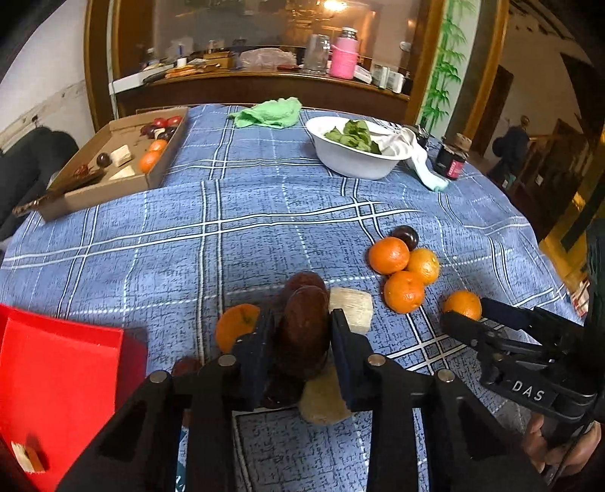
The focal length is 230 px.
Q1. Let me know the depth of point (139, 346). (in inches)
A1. around 4.5 in

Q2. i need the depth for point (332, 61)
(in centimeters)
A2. around 53.3 cm

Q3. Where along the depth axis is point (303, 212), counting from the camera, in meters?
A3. around 0.233 m

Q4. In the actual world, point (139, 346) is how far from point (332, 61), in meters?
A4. around 0.806 m

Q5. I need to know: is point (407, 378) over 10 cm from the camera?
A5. no

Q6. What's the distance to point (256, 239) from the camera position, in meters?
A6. around 0.201 m

